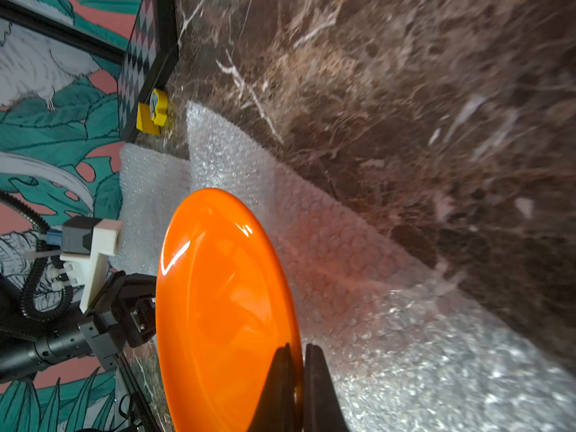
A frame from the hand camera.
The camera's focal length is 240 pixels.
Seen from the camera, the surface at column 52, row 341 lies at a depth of 251 millimeters.
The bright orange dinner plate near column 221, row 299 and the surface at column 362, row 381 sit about 102 millimeters from each other.
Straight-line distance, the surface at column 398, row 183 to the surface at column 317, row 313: 102 millimeters.
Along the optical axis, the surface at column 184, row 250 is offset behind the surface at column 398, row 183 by 34 millimeters.
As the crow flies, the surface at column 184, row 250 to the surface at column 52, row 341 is 209 millimeters.
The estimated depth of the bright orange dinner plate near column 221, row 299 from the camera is 158 millimeters.
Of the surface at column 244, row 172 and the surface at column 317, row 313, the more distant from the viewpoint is the surface at column 244, row 172.
